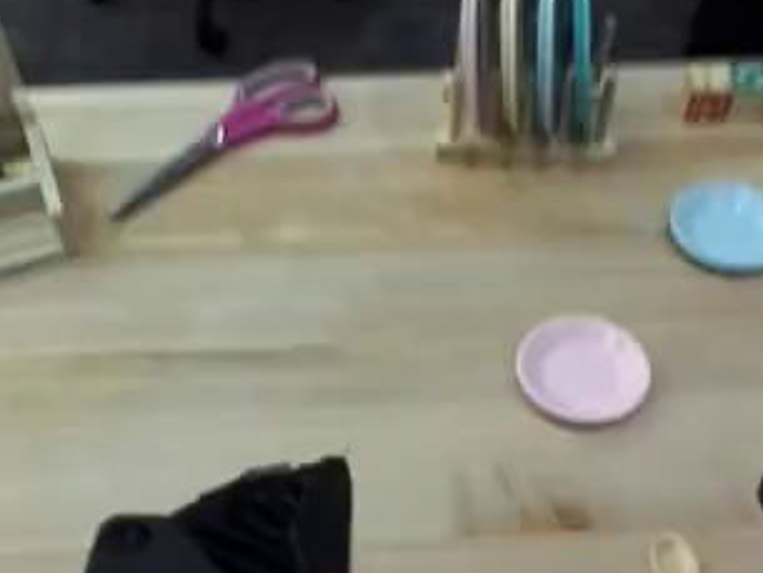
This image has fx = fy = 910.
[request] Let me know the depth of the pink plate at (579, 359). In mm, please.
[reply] 557 mm
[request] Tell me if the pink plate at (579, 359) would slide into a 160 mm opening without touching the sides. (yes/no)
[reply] yes
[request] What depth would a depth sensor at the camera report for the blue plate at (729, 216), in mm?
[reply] 618 mm
